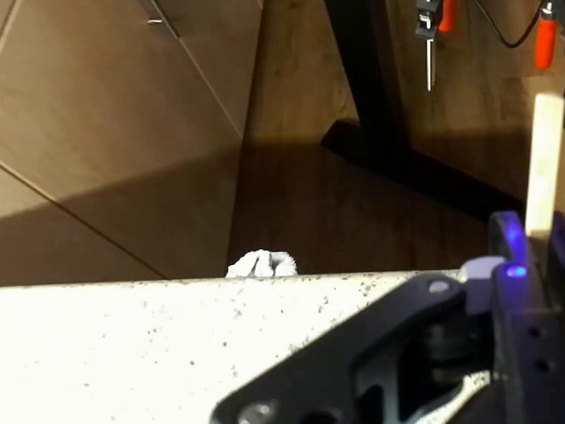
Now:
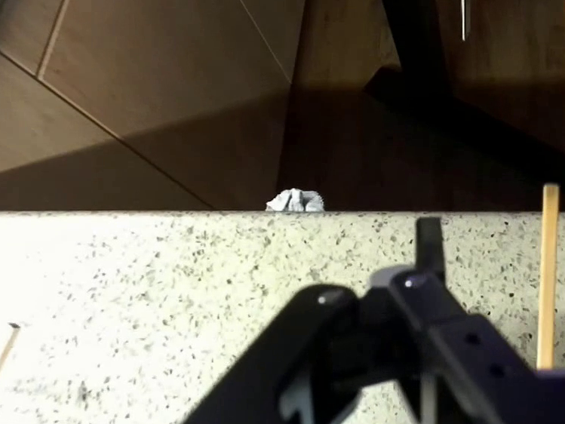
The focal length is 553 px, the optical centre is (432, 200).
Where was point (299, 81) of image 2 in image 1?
[251, 137]
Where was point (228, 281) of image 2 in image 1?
[192, 362]
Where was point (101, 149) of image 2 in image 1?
[34, 213]
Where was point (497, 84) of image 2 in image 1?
[454, 135]
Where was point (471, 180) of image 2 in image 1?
[433, 233]
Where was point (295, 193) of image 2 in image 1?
[263, 255]
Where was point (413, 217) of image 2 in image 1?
[404, 278]
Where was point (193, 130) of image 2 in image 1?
[138, 190]
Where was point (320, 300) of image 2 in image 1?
on the gripper
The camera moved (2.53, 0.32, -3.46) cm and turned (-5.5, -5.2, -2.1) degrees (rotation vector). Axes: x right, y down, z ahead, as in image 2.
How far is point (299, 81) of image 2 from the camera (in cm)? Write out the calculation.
Match in image 1: (251, 137)
Lens distortion: small
Corrected for the turn = (251, 137) rotated by (5.5, 5.2, 2.1) degrees = (306, 79)
Shift in x = 306 - 299 = 7 px, too small to triangulate
Estimated depth: about 141.7 cm
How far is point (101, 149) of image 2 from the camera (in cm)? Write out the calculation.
Match in image 1: (34, 213)
Lens distortion: small
Corrected for the turn = (34, 213) rotated by (5.5, 5.2, 2.1) degrees = (105, 148)
Shift in x = 105 - 101 = 4 px, too small to triangulate
Estimated depth: about 67.4 cm
